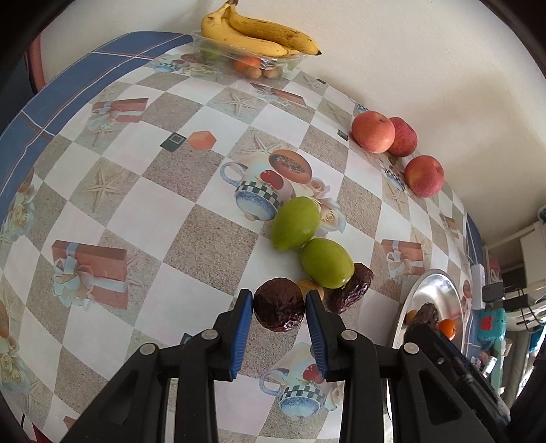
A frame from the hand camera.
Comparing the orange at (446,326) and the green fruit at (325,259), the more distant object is the orange.
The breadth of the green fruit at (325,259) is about 1.9 inches.
